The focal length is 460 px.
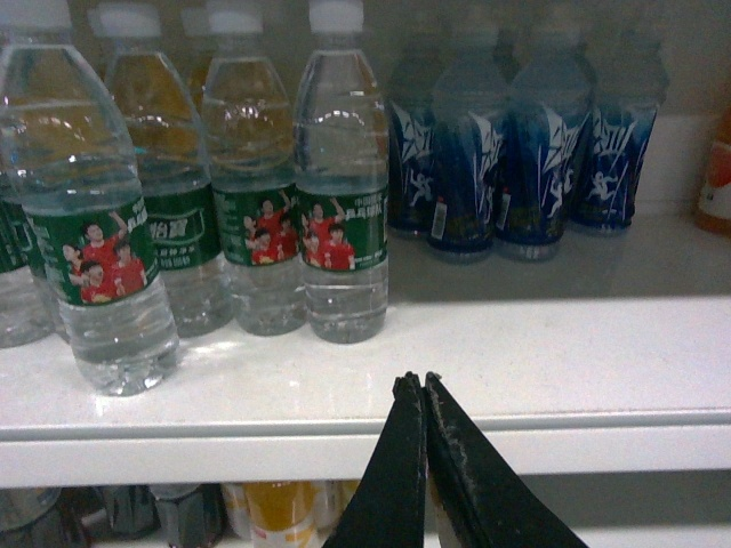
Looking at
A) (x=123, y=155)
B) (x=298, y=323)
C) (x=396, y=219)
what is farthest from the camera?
(x=396, y=219)

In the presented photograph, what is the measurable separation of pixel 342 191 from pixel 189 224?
0.112 meters

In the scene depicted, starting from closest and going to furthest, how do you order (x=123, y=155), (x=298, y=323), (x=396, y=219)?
(x=123, y=155) → (x=298, y=323) → (x=396, y=219)

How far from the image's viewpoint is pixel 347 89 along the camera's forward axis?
27.0cm

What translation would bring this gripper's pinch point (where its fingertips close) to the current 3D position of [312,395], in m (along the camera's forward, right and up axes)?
(0.196, -0.050, -0.051)

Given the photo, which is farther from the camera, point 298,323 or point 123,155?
point 298,323

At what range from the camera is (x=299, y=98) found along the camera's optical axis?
0.912 ft

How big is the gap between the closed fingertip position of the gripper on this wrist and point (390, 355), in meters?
0.231

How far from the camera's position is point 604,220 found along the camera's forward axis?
504 millimetres

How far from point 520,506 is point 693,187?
0.635 m

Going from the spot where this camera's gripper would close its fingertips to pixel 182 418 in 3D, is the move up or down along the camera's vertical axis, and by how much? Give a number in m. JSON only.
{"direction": "down", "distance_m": 0.061}

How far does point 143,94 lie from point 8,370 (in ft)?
0.715

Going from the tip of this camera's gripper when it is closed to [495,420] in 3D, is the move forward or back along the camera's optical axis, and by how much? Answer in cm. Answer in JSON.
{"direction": "forward", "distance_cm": 17.6}

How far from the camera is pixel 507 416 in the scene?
0.914 feet

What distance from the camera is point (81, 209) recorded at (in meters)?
0.233

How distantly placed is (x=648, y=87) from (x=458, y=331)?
319 millimetres

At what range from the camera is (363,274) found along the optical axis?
0.315 meters

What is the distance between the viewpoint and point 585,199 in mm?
505

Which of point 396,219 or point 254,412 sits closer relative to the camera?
point 254,412

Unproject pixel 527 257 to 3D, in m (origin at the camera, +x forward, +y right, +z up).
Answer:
(0.461, 0.155, 0.026)

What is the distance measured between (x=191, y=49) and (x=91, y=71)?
9.0cm

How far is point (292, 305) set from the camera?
0.348 m

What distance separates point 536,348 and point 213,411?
231mm

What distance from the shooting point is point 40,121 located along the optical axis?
8.75 inches

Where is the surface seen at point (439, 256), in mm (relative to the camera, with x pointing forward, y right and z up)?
(466, 66, 28)

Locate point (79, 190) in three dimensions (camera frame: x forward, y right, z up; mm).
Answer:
(231, -152, 48)
